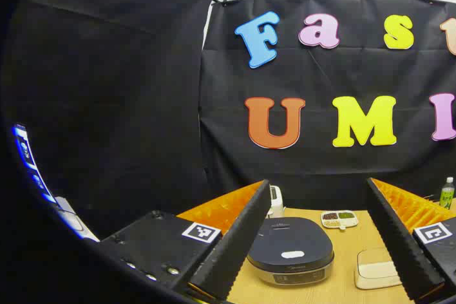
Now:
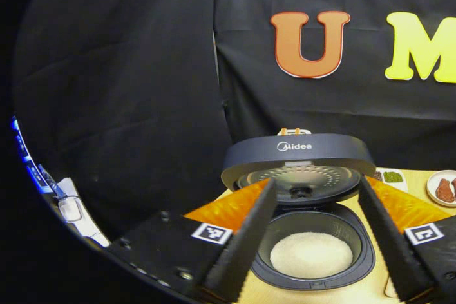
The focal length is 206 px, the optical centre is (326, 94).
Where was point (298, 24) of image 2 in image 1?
[266, 107]
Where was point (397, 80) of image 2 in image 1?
[342, 147]
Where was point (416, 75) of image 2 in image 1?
[356, 143]
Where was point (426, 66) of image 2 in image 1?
[363, 135]
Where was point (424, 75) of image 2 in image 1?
[362, 142]
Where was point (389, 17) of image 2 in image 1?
[334, 101]
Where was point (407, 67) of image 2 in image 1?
[349, 137]
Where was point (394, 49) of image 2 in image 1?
[338, 125]
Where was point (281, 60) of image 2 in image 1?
[252, 135]
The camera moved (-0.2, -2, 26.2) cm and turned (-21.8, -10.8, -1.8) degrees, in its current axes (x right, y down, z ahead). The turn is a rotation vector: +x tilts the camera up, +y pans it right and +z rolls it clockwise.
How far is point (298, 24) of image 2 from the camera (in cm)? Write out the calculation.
Same point in image 1: (266, 107)
Lens distortion: too large to triangulate
Depth ≈ 76.3 cm
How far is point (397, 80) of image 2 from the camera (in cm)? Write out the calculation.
Same point in image 1: (342, 147)
Lens distortion: too large to triangulate
Depth ≈ 77.0 cm
